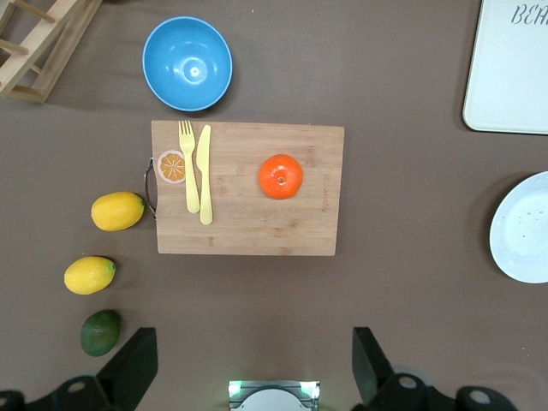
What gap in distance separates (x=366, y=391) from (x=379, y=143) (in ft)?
1.74

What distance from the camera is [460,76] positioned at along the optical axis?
1.901 feet

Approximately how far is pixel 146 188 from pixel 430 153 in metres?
0.52

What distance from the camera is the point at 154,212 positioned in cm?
59.9

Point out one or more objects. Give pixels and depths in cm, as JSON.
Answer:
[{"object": "orange", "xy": [282, 177], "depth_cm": 53.5}]

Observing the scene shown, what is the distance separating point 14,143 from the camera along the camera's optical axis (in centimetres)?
56.5

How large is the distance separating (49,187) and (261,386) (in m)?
0.57

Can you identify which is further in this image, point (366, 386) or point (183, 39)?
point (183, 39)

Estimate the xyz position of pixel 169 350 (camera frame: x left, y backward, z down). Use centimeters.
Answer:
(21.6, -66.7, 28.6)

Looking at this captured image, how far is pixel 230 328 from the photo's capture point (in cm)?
66.3

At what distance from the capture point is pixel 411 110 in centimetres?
58.8

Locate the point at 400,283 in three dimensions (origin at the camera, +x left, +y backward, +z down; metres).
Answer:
(-0.247, -0.662, 0.149)

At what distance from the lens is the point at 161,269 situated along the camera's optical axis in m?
0.63

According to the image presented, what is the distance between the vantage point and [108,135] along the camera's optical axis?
0.57 metres

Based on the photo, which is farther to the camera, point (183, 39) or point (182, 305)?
point (182, 305)

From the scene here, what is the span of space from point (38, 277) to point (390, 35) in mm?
771

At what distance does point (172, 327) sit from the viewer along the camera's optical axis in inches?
25.81
